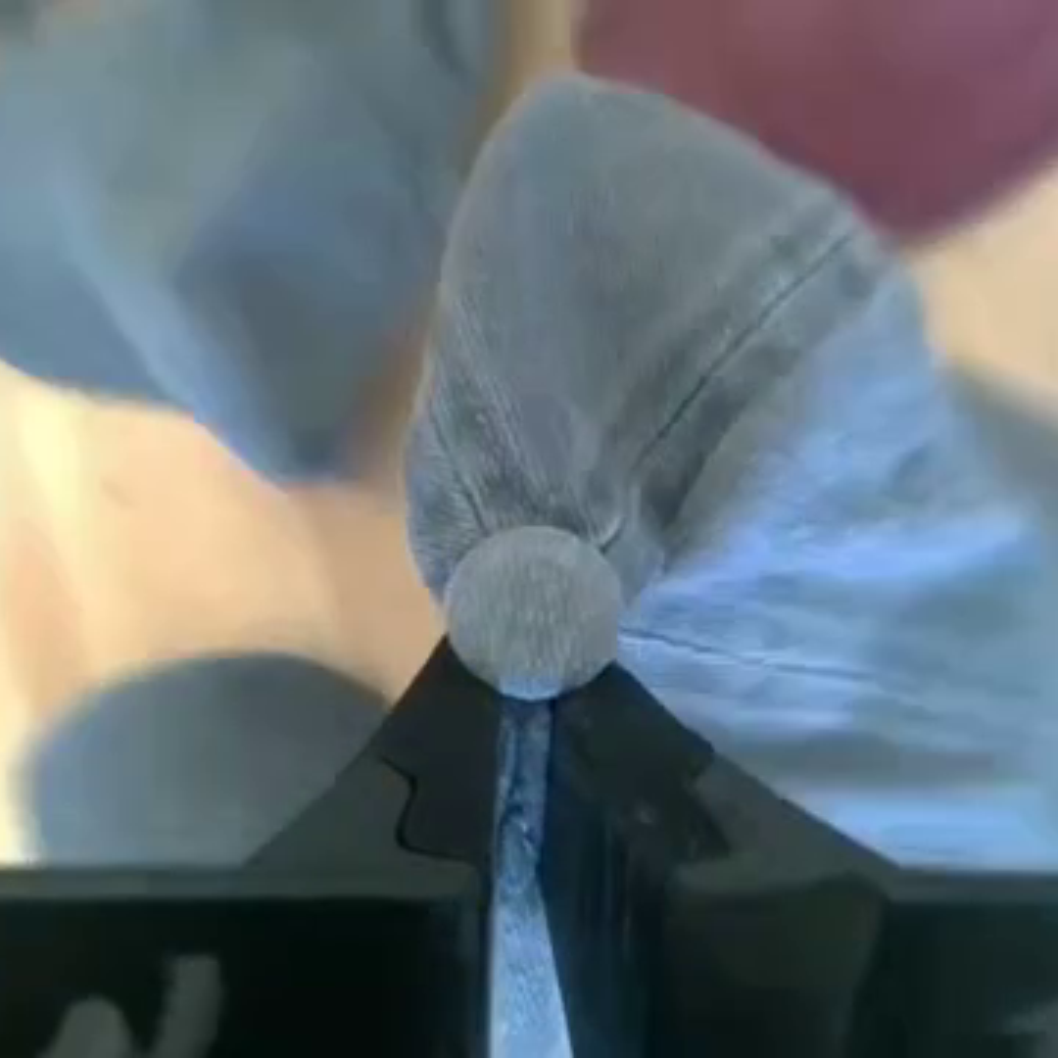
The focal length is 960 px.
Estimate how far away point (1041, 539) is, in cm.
23.4
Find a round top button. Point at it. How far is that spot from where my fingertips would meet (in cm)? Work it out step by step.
Where the fingertips would meet: at (521, 690), depth: about 10.9 cm
Round top button: at (533, 609), depth: about 9.1 cm
Forward = object depth - fingertip depth = 9.1 - 10.9 = -1.8 cm
Right of the fingertips: about -0.1 cm
Down from the fingertips: about -1.1 cm
Distance = sqrt(forward^2 + right^2 + down^2) = sqrt((-1.8)^2 + (-0.1)^2 + (-1.1)^2) = 2.1 cm
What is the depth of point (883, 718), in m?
0.227
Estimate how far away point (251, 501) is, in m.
0.316
